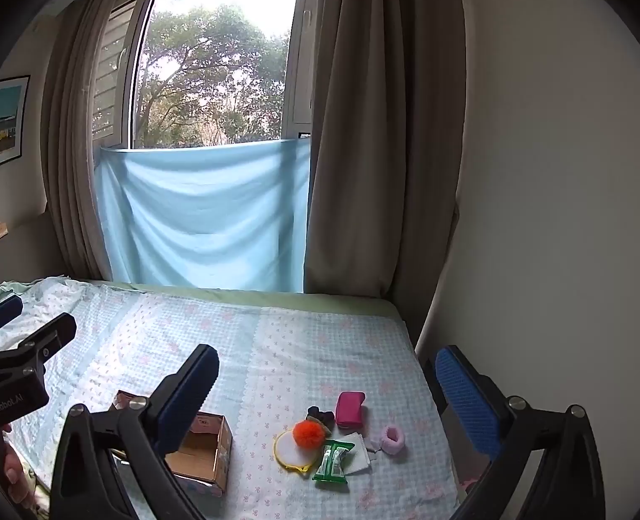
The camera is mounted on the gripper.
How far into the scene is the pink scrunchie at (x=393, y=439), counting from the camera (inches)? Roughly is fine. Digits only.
20
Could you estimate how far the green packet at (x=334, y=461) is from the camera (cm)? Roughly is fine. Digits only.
43
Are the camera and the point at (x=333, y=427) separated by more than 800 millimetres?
No.
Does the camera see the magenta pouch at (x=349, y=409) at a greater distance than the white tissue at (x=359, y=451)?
Yes.
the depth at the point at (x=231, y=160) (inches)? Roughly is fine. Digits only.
42
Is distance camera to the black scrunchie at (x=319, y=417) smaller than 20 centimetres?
No.
